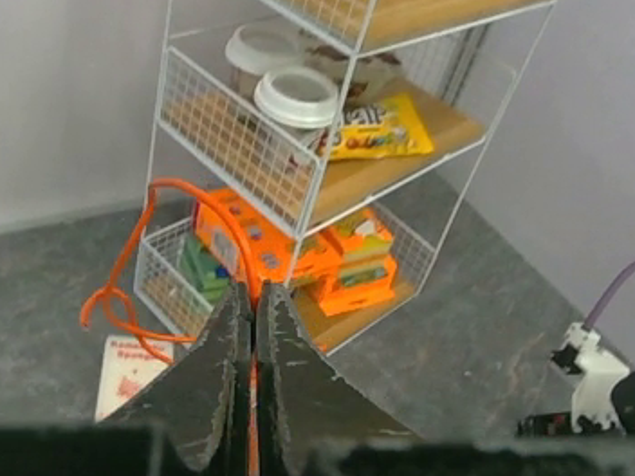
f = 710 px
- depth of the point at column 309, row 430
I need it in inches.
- Approx. 3.0 inches.
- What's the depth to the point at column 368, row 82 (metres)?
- Approx. 0.710 metres.
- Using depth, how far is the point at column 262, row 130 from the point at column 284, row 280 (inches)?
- Approx. 6.8 inches.
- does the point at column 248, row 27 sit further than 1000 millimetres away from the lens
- No.
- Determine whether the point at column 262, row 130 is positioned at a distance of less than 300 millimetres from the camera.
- No.
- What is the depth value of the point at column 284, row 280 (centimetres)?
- Approx. 70.0 centimetres.
